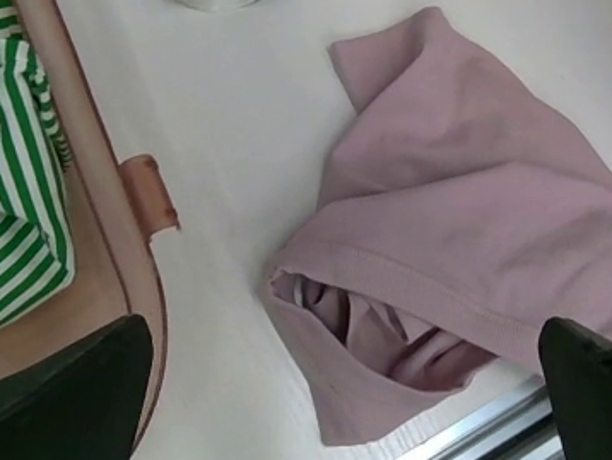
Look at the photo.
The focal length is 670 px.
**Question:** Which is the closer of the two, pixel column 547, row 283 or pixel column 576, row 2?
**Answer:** Pixel column 547, row 283

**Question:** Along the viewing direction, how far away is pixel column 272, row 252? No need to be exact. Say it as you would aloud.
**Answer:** Seventeen inches

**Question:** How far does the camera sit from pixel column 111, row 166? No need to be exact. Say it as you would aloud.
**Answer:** Twelve inches

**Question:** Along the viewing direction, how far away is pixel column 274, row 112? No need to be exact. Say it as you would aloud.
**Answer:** Seventeen inches

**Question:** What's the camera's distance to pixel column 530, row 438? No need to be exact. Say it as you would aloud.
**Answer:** Sixteen inches

